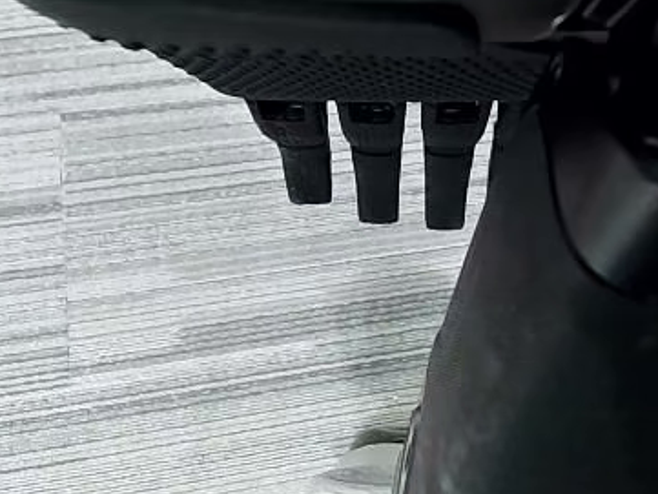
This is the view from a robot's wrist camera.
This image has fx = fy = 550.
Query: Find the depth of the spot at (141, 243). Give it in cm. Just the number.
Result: 59.7
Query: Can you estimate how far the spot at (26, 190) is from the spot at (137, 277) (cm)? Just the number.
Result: 14.6
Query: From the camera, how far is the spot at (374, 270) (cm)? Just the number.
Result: 56.3
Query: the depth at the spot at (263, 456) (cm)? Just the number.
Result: 55.5
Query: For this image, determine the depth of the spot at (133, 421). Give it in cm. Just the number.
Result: 57.6
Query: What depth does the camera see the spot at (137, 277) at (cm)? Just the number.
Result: 59.3
